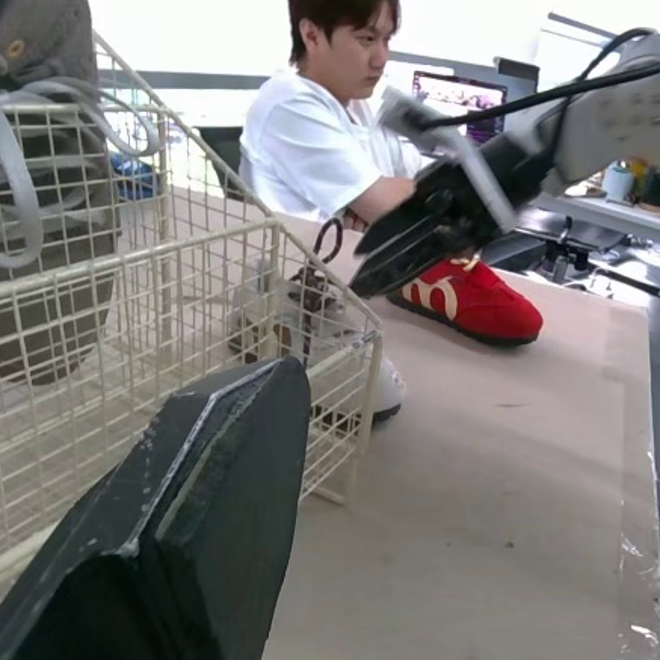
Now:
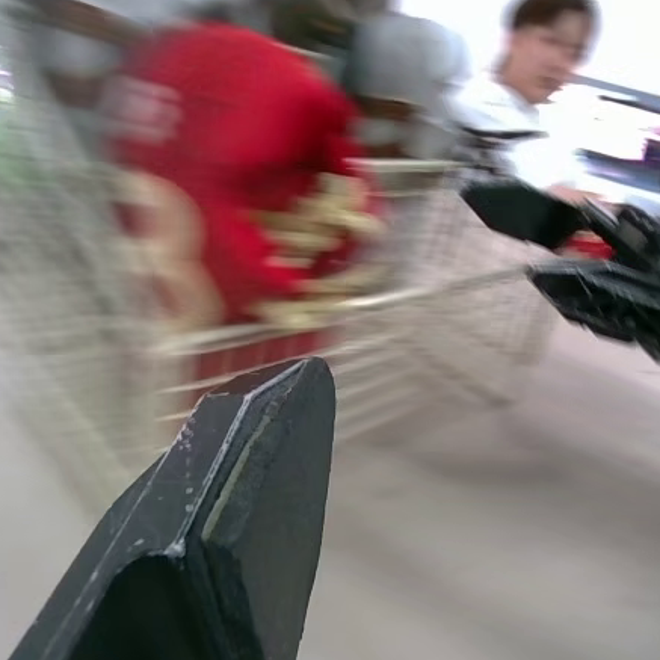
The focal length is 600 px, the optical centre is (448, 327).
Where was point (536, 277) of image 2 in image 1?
moved
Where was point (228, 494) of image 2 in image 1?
on the gripper
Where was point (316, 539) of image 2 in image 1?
on the gripper
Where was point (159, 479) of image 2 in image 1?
on the gripper
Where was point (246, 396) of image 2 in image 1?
on the gripper
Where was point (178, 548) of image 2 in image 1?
on the gripper
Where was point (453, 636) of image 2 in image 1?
out of view
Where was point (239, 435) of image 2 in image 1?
on the gripper
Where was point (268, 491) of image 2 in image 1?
on the gripper
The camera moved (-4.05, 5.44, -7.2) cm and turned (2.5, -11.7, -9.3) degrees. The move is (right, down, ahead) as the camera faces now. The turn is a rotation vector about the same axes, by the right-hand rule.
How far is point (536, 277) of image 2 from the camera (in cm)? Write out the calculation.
Same point in image 1: it moved, so can't triangulate
Depth by eye: about 29.4 cm
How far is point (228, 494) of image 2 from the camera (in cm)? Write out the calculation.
Same point in image 1: it moves with the camera, so can't triangulate
Depth by eye: about 6.1 cm
